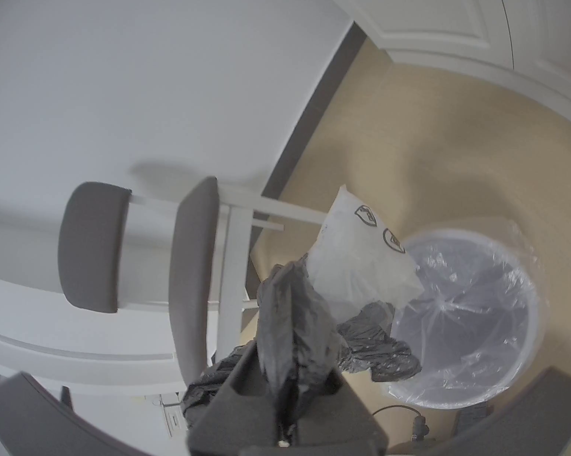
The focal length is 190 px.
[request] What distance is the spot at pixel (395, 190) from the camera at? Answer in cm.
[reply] In this image, the depth of the spot at pixel (395, 190) is roughly 46.6 centimeters.
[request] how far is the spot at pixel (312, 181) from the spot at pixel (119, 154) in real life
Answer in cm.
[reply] A straight line from the spot at pixel (119, 154) to the spot at pixel (312, 181) would be 70.4 centimeters long.
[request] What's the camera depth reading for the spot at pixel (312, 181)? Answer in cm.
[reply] Seen from the camera, the spot at pixel (312, 181) lies at a depth of 73.0 centimeters.
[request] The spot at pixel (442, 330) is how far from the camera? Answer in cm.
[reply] From the lens, the spot at pixel (442, 330) is about 23.0 centimeters away.
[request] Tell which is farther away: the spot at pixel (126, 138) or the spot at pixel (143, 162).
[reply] Of the spot at pixel (126, 138) and the spot at pixel (143, 162), the camera is farther from the spot at pixel (143, 162).
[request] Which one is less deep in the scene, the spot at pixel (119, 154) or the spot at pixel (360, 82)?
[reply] Between the spot at pixel (119, 154) and the spot at pixel (360, 82), the one closer to the camera is the spot at pixel (119, 154).
